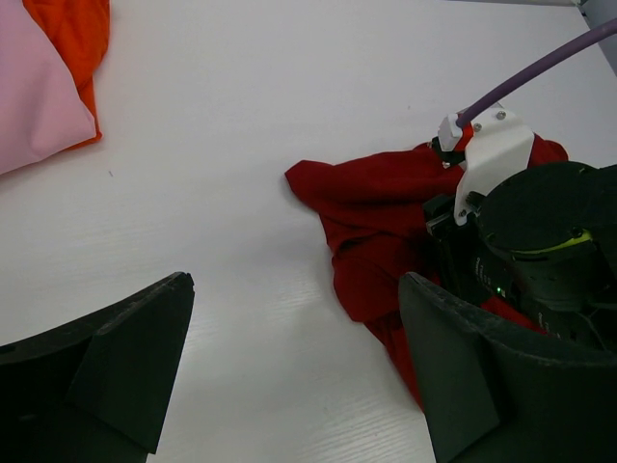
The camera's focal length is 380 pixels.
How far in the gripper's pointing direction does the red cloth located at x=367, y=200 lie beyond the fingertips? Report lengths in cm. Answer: The red cloth located at x=367, y=200: 18.6 cm.
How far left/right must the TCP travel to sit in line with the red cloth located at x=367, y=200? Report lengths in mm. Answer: Something like 63 mm right.
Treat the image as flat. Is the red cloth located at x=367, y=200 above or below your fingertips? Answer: The red cloth located at x=367, y=200 appears above the fingertips in the image.
